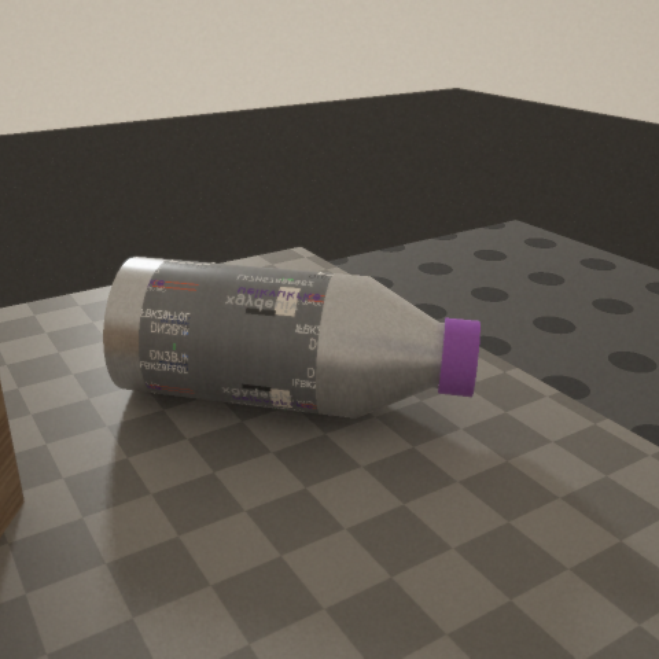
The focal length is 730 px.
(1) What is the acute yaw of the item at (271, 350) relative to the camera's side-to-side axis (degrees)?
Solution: 10 degrees
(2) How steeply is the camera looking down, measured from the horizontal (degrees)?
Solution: 26 degrees
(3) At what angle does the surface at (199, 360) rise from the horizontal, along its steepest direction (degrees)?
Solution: 86 degrees
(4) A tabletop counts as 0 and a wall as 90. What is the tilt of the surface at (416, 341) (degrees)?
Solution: 53 degrees
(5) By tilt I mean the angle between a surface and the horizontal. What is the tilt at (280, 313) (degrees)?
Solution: 43 degrees
